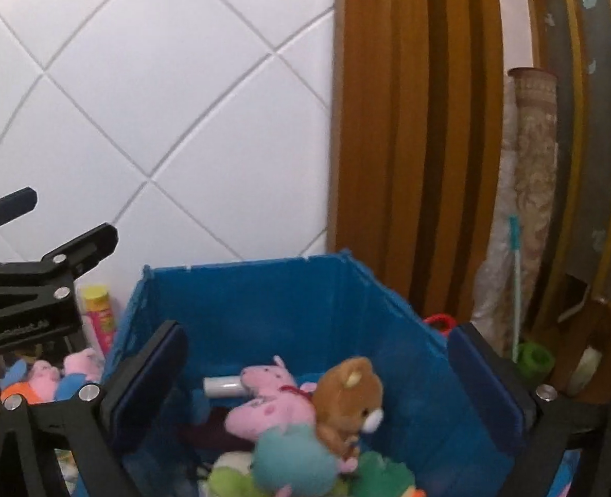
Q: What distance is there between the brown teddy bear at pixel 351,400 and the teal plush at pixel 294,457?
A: I'd say 10.3 cm.
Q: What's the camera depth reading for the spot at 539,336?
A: Around 106.2 cm.
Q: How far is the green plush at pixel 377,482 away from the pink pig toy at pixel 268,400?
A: That's roughly 19.7 cm.
